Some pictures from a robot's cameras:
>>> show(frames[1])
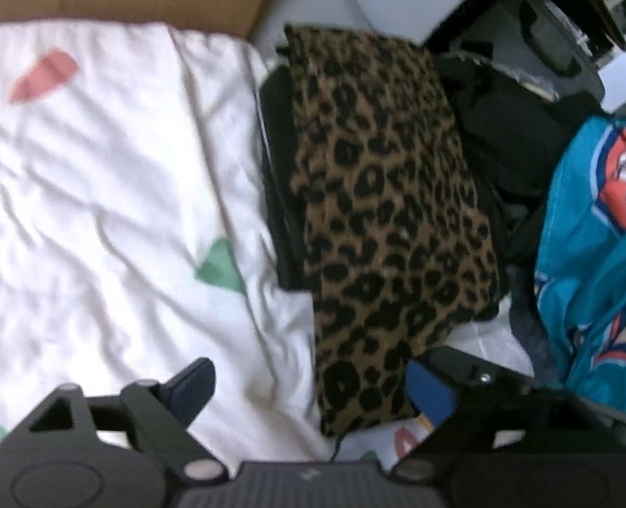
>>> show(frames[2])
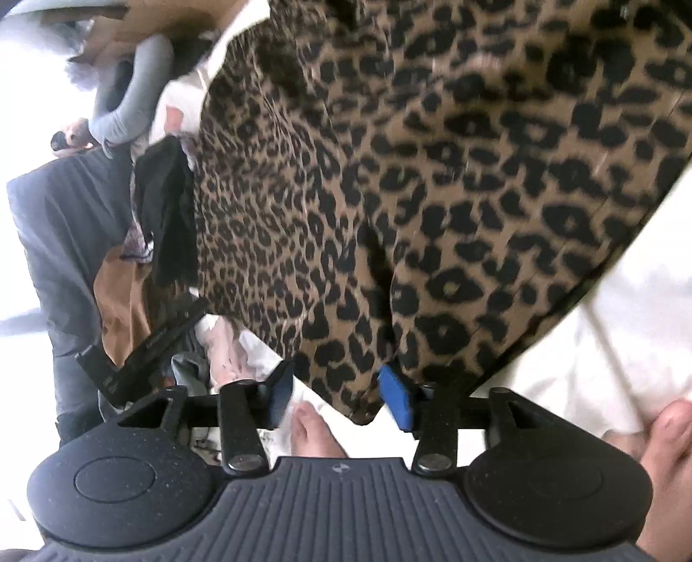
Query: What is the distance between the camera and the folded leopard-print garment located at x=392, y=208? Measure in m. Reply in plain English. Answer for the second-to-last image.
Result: Seen from the camera, the folded leopard-print garment located at x=392, y=208 lies at a depth of 0.230 m.
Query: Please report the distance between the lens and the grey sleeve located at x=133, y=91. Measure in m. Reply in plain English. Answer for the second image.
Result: The grey sleeve located at x=133, y=91 lies at roughly 0.450 m from the camera.
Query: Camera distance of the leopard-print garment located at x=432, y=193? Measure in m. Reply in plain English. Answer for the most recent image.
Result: In camera coordinates, the leopard-print garment located at x=432, y=193 has a depth of 0.171 m.
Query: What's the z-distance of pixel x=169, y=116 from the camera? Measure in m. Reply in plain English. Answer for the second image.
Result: The camera sees pixel x=169, y=116 at a depth of 0.469 m.
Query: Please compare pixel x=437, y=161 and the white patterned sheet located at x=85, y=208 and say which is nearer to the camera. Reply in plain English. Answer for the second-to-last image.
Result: Of pixel x=437, y=161 and the white patterned sheet located at x=85, y=208, the one in front from the camera's view is the white patterned sheet located at x=85, y=208.
